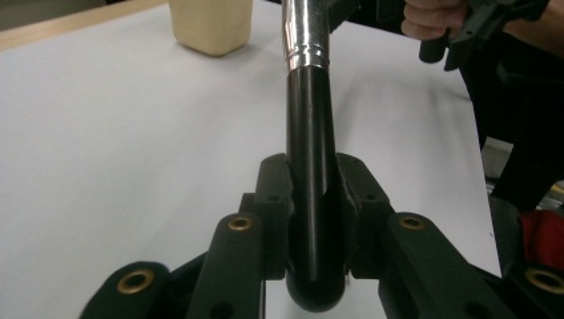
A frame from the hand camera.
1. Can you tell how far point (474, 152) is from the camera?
I'd estimate 0.291 m.
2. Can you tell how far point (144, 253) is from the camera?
I'd estimate 0.167 m.
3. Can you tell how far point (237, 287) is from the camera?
I'd estimate 0.051 m.
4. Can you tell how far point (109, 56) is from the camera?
I'd estimate 0.329 m.
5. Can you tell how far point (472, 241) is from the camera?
I'd estimate 0.207 m.
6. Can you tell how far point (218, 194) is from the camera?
I'd estimate 0.205 m.
